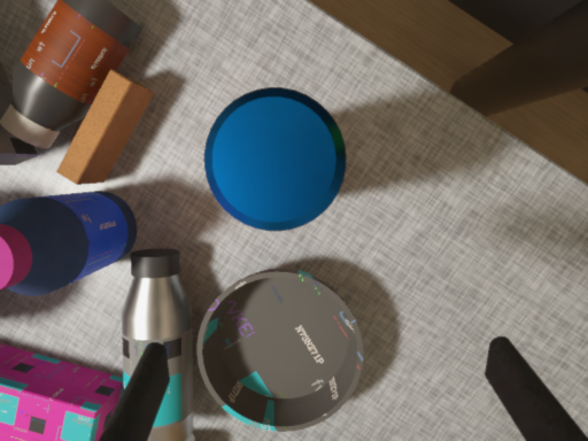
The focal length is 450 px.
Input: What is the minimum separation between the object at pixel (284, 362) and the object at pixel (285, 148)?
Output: 38 millimetres
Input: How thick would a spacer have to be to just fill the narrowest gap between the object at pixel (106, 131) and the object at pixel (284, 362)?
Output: 108 millimetres
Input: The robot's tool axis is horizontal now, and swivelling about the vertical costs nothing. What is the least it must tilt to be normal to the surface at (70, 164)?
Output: 90 degrees
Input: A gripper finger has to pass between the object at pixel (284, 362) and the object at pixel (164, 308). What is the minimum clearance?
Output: 9 millimetres
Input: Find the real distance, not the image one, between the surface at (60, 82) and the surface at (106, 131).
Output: 36 millimetres
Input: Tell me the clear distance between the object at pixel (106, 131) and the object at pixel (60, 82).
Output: 6 millimetres
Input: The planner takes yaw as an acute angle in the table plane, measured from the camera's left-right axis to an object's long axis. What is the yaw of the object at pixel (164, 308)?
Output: 89 degrees
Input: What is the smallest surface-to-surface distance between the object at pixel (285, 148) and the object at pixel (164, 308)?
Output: 65 millimetres
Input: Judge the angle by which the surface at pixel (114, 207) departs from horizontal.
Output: 90 degrees
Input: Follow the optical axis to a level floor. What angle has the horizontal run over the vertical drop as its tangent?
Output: 8 degrees
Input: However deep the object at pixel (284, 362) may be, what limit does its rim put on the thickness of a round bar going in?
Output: 96 millimetres
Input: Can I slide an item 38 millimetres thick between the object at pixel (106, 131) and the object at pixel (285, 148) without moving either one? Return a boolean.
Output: True
